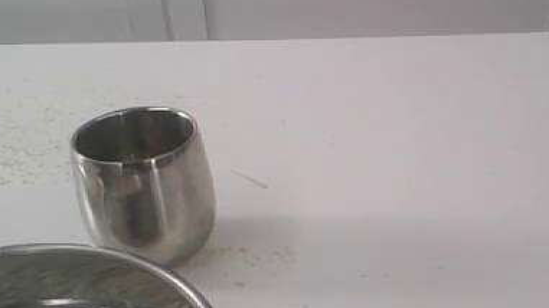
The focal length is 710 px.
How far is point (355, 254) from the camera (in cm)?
41.1
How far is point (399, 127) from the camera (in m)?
0.532
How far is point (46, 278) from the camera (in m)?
0.325
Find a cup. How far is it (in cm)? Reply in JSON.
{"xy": [144, 184], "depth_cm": 36.1}
